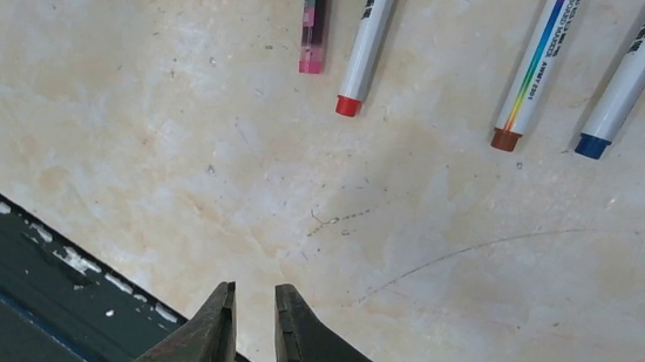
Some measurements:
<question>how far is the slim red-inked marker pen @ column 314, row 50 off the gripper centerline, left or right in inches? No need to be exact.</question>
<answer>right by 1</answer>
<question>Is the short red cap @ column 346, row 107 less than 7 in away from the gripper tips or not? True or false?</question>
<answer>True</answer>
<question>In this picture, how far from the camera is the slim red-inked marker pen @ column 314, row 50 in inches? No need to be exact. Digits only.</question>
<answer>8</answer>
